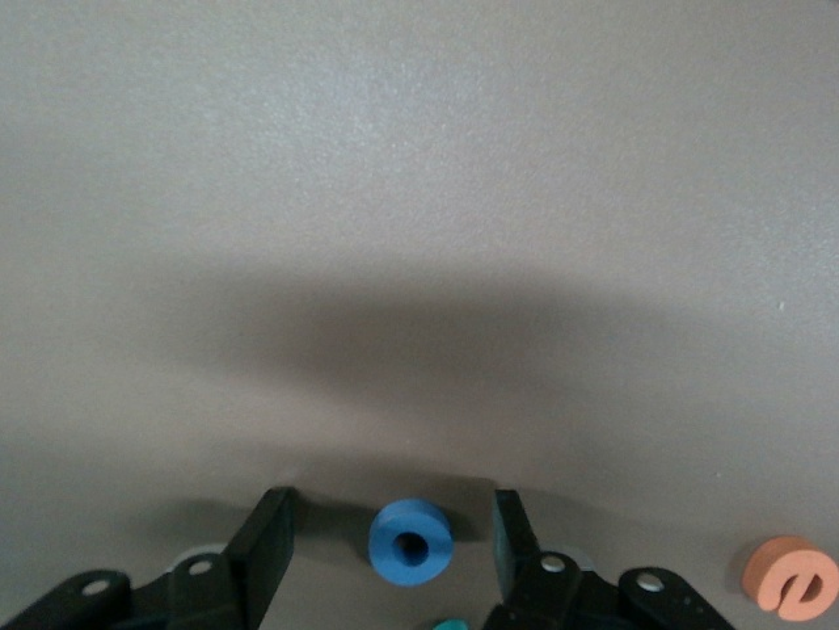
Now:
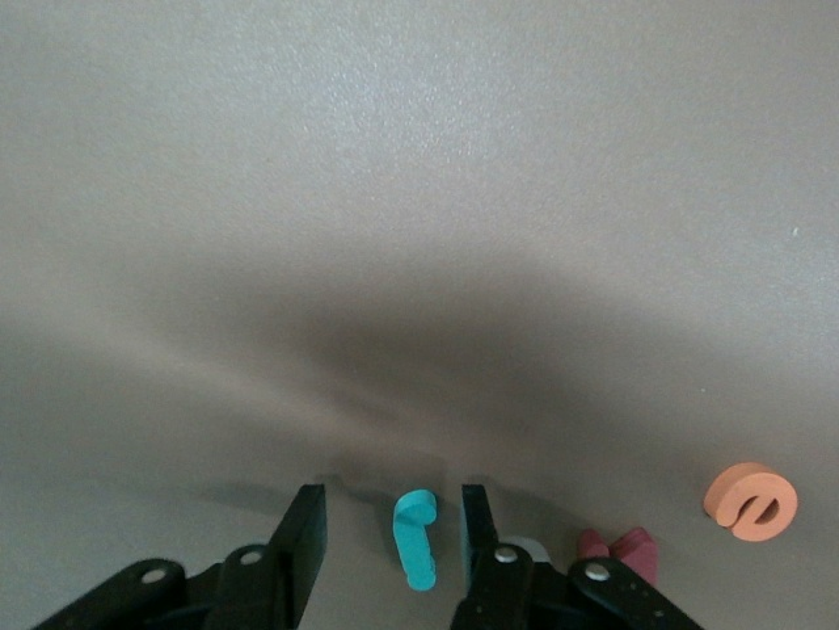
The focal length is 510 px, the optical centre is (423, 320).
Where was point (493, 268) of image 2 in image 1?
[486, 391]
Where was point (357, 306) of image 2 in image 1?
[355, 449]
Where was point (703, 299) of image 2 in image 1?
[705, 385]
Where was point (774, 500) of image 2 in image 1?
[815, 577]
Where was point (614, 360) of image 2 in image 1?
[624, 459]
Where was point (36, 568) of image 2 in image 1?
out of view
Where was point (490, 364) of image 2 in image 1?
[499, 482]
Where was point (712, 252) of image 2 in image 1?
[706, 338]
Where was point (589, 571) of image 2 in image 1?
on the gripper
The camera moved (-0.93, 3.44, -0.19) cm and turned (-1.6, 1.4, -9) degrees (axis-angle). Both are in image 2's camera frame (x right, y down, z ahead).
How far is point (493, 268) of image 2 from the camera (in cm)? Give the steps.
Match in image 1: (486, 391)
Lens distortion: small
Corrected for the turn = (486, 391) rotated by (1.6, -1.4, 9) degrees = (463, 384)
Disparity in y = 384 - 268 = 116 px
Pixels from centre = 384 - 320 = 64 px
Depth = (focal length × move down - pixels from centre × move ahead) / disparity = (510 × 3.44 - 64 × (-0.19)) / 116 = (1754.4 - (-12.16)) / 116 = 1766.56 / 116 = 15.2 cm
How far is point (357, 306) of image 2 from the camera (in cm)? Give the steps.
Match in image 1: (355, 449)
Lens distortion: small
Corrected for the turn = (355, 449) rotated by (1.6, -1.4, 9) degrees = (325, 421)
Disparity in y = 421 - 306 = 115 px
Pixels from centre = 421 - 320 = 101 px
Depth = (focal length × move down - pixels from centre × move ahead) / disparity = (510 × 3.44 - 101 × (-0.19)) / 115 = (1754.4 - (-19.19)) / 115 = 1773.59 / 115 = 15.4 cm
